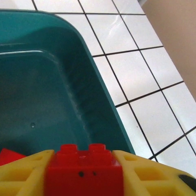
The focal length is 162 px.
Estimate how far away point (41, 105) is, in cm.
21.9
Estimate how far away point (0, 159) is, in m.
0.153
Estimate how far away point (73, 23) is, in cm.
30.5
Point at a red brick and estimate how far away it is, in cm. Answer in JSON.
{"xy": [82, 165], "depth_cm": 7.0}
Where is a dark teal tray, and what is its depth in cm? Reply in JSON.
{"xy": [12, 89], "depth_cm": 21.0}
